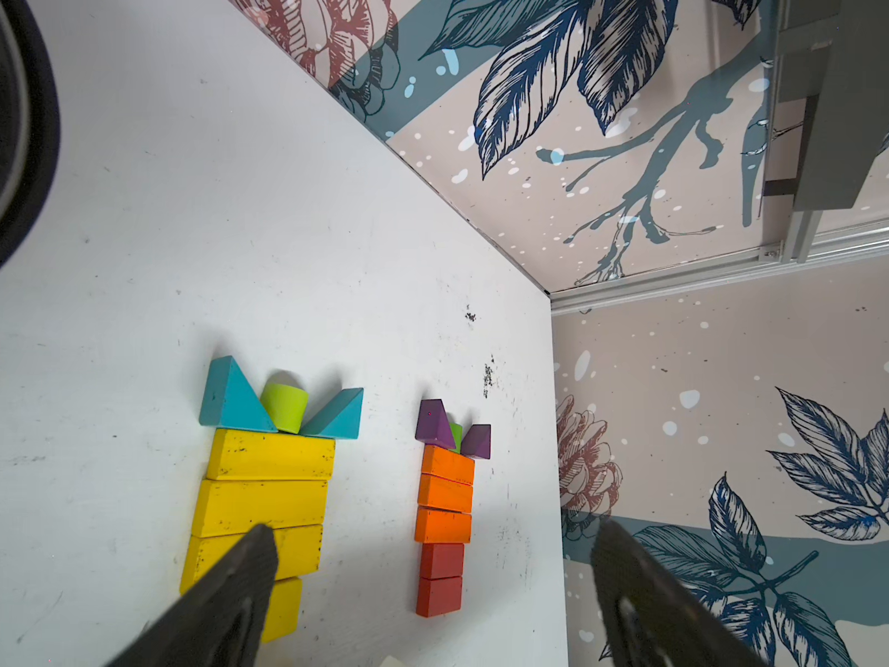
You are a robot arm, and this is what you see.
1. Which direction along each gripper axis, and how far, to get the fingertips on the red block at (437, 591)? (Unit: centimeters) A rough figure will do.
right: 0 cm; down: 31 cm; forward: 17 cm
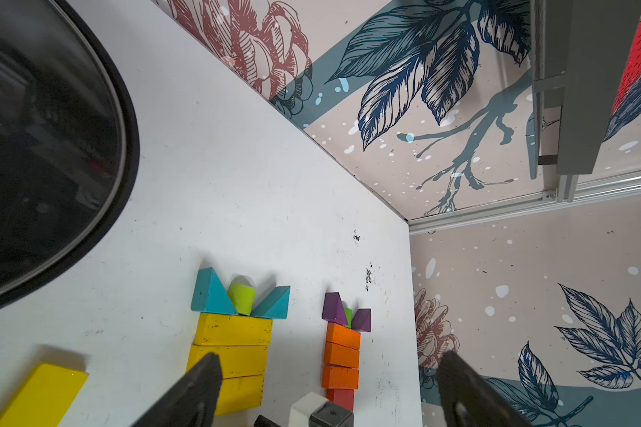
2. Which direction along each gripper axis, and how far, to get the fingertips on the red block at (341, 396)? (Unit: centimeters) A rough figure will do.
right: 2 cm; down: 34 cm; forward: 18 cm
